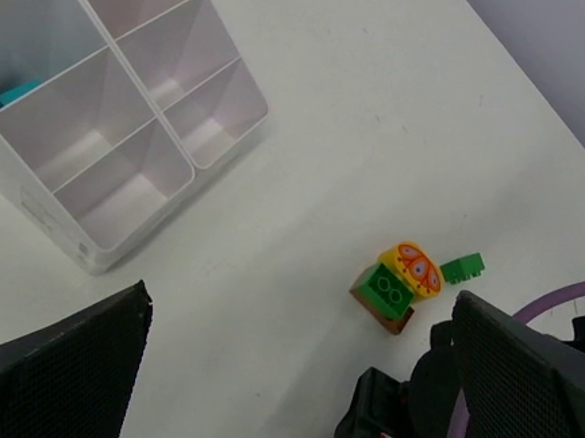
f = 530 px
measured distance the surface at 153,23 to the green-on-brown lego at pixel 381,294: 297 millimeters
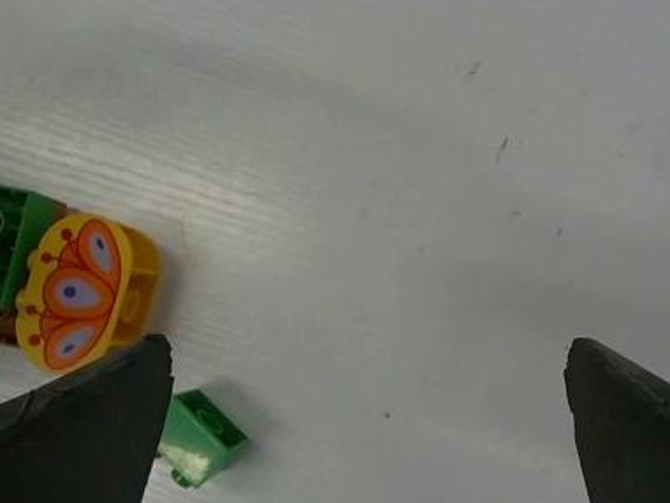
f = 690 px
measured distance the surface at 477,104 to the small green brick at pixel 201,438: 178 millimeters
